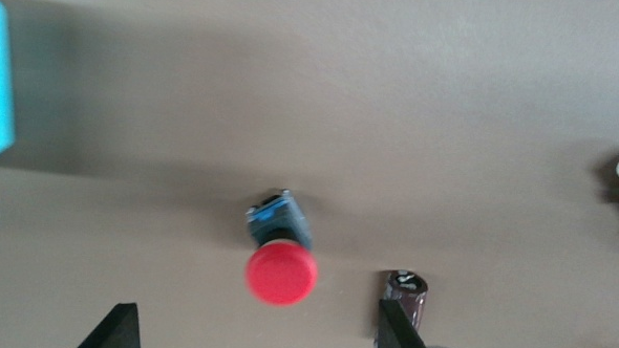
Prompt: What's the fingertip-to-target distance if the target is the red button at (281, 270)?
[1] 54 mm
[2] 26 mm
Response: 1

